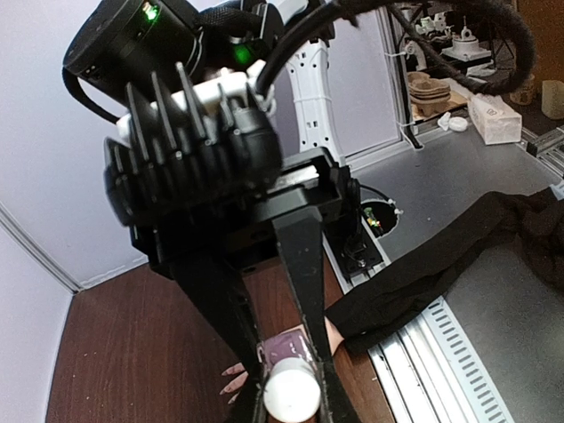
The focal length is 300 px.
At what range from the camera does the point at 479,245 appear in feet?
1.211

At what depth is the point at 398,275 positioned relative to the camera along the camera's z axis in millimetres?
382

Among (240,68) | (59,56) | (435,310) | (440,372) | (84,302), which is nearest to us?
(240,68)

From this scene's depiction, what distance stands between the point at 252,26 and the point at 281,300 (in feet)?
1.319

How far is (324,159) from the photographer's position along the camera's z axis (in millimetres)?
133

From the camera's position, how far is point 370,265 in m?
0.452

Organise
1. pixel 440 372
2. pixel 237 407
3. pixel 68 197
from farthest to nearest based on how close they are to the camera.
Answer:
1. pixel 68 197
2. pixel 440 372
3. pixel 237 407

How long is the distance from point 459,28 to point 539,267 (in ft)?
3.414

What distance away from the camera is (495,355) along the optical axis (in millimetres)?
280

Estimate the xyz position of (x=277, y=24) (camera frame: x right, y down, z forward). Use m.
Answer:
(-0.005, -0.148, 0.205)

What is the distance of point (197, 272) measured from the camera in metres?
0.117

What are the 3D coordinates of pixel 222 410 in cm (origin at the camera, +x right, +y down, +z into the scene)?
(-8.7, 28.5, 36.1)

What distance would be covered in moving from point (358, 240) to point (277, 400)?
441 millimetres

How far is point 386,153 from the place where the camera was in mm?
655

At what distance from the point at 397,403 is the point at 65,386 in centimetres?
66.7

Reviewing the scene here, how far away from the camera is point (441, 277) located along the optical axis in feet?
1.198

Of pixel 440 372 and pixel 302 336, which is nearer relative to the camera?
pixel 302 336

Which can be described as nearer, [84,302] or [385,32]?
[385,32]

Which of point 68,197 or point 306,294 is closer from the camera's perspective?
point 306,294

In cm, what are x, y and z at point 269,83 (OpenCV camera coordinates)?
(-0.3, -3.5, 7.7)

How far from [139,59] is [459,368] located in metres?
0.428

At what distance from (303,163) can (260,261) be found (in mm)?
60

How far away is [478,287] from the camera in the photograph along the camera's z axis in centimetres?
35.6
